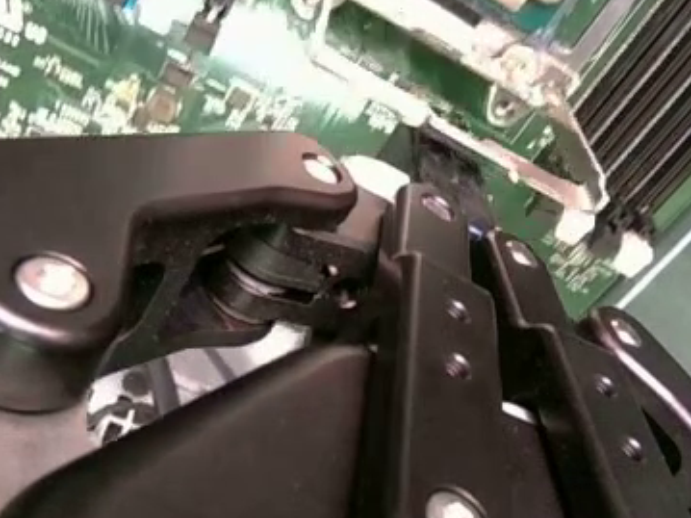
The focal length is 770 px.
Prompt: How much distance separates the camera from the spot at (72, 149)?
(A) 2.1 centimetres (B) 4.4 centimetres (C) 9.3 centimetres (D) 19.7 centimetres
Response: C

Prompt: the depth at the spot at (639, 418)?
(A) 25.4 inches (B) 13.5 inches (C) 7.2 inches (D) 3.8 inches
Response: D

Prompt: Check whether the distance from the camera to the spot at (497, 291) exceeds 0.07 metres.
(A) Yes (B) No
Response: A

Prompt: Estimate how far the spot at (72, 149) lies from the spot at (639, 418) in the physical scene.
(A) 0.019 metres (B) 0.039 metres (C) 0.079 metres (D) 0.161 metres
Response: C

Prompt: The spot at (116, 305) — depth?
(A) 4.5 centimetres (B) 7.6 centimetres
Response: B

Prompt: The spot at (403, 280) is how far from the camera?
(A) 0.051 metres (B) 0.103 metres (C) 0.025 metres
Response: B

